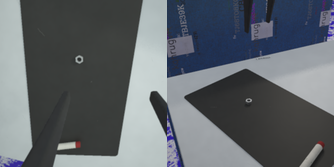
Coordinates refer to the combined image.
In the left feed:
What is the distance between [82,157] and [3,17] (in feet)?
1.360

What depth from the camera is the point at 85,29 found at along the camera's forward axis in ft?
1.027

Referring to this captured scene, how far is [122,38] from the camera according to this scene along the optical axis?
12.39 inches

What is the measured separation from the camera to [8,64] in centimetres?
35.2

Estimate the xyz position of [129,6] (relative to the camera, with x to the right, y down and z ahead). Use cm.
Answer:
(9.7, -16.3, 29.2)

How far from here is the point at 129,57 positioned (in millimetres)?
328

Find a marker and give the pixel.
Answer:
(69,145)

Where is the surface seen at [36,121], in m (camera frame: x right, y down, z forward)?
(-0.124, 0.102, 0.399)

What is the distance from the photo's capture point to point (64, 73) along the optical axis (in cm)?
34.9

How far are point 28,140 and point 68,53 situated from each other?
0.275 m

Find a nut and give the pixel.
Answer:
(79,61)

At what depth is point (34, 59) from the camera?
34.2 centimetres

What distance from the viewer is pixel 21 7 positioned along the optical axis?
1.007 feet

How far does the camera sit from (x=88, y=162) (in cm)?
44.3

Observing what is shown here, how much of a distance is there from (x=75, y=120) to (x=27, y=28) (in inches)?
9.93
